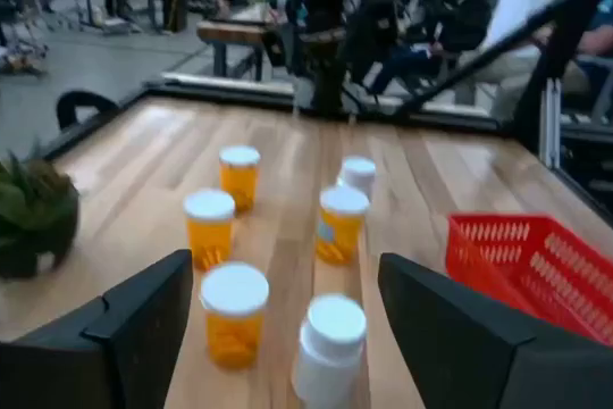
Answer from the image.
* **gripper approach distance the basket at (519, 257):** 0.230 metres.
* **the basket at (519, 257) lateral side relative to the gripper:** Right.
